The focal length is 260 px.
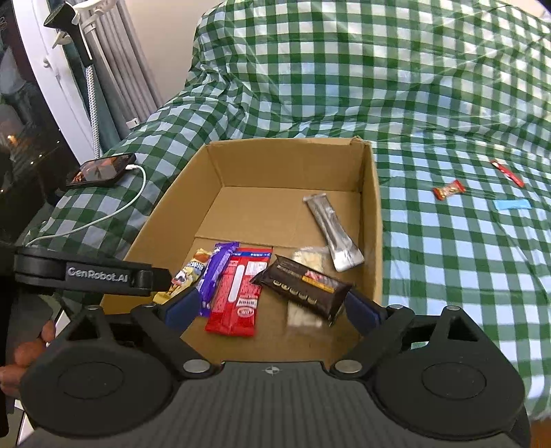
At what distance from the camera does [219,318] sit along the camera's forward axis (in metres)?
0.306

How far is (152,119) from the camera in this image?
52.0cm

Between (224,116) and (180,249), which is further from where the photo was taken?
(224,116)

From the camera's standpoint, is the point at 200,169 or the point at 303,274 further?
the point at 200,169

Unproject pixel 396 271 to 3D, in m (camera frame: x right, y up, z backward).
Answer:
(0.182, -0.060, -0.344)

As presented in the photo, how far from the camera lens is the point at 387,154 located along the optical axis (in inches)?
20.81

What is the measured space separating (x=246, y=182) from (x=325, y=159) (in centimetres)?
16.2

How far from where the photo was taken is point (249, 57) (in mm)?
570

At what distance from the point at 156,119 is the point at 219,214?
0.288 meters

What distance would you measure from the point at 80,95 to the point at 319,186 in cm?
94.0

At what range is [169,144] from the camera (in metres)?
0.464

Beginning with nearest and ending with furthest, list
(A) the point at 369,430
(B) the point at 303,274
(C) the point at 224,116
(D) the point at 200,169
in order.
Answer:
(A) the point at 369,430 → (B) the point at 303,274 → (D) the point at 200,169 → (C) the point at 224,116

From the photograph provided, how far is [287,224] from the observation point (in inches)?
16.15

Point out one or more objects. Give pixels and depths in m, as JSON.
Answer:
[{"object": "box", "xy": [193, 193], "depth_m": 0.412}, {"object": "cloth", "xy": [430, 86], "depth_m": 0.468}]

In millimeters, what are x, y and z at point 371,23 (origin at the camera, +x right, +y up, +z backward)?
(237, 498, -436)

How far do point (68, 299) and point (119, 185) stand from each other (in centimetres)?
20.4

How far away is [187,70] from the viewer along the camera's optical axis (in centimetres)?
85.0

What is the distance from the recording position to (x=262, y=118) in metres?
0.634
